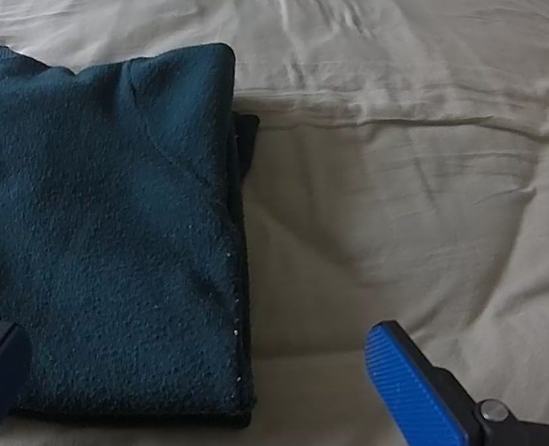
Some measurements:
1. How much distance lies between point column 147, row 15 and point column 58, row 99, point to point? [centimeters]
About 21.7 cm.
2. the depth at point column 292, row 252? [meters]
About 0.253 m.
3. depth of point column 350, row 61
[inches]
About 14.8 in.
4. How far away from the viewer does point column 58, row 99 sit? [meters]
Approximately 0.240 m.
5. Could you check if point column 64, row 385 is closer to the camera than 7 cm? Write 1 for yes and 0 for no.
0
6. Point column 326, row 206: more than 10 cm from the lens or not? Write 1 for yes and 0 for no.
1
